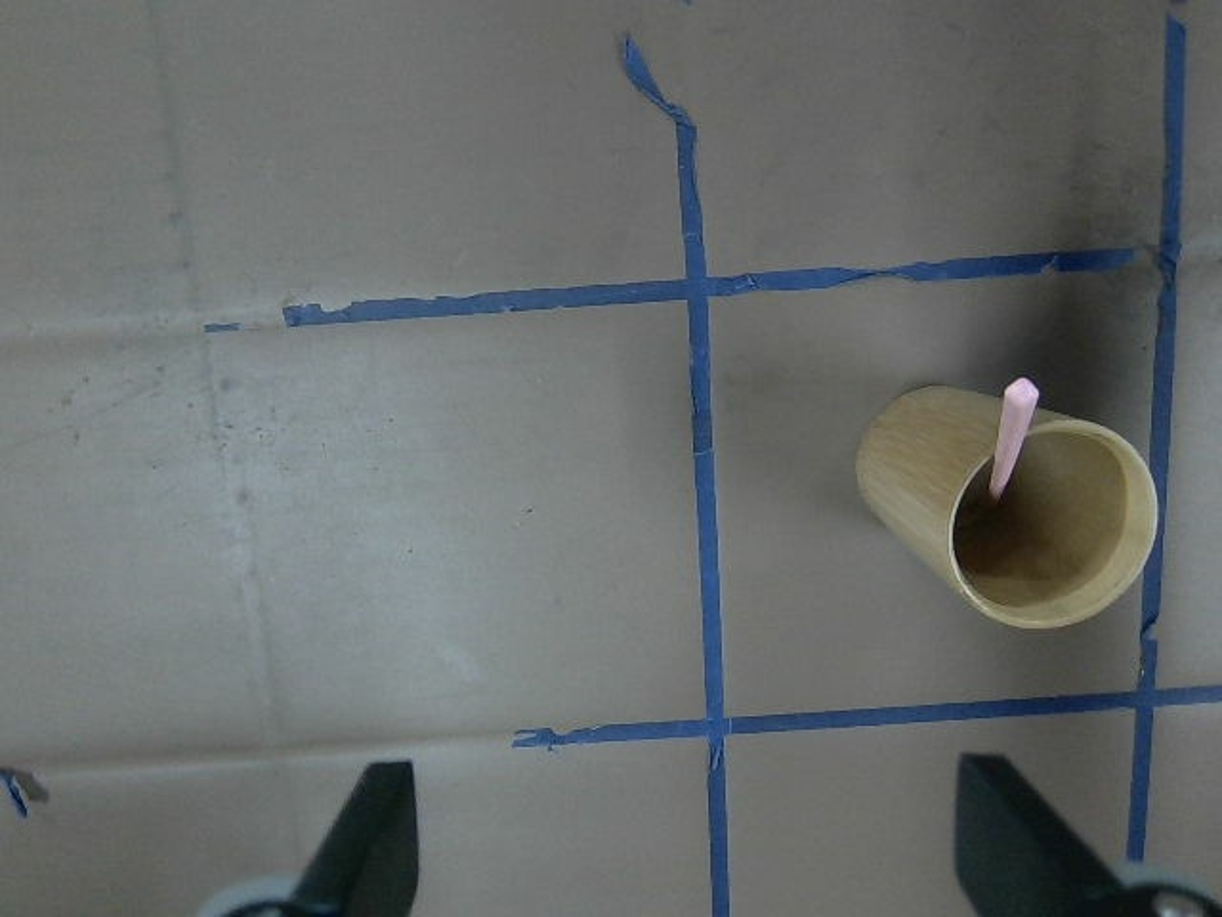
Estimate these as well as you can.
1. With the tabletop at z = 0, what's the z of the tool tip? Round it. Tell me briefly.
The tool tip's height over the tabletop is 0.31 meters.
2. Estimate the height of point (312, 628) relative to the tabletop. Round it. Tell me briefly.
Point (312, 628) is 0.00 meters above the tabletop.
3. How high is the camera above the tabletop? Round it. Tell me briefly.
The camera is 0.45 meters above the tabletop.
